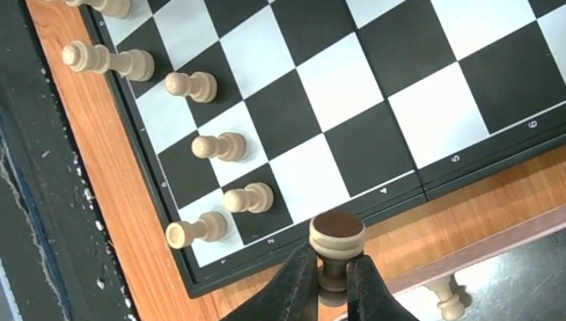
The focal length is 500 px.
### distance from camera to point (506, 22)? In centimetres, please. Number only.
20.0

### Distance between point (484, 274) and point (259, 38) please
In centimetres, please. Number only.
16.3

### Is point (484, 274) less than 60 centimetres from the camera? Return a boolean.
True

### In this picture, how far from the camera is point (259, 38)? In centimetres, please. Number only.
26.5

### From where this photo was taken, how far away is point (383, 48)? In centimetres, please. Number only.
23.0

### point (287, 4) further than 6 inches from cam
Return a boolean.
True

